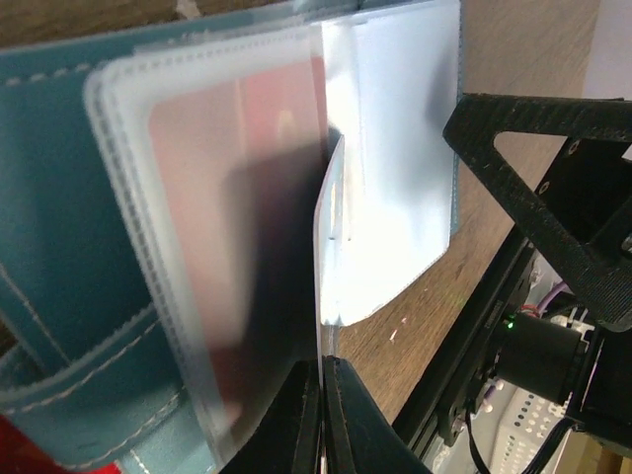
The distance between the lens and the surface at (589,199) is 15.4 centimetres.
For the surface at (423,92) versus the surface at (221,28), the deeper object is the surface at (423,92).
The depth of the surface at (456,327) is 29.7 centimetres.
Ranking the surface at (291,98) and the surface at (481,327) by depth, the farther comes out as the surface at (481,327).
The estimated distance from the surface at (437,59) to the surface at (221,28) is 7.6 centimetres.
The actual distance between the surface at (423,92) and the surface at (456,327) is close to 22.0 centimetres.
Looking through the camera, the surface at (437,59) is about 12.5 centimetres away.
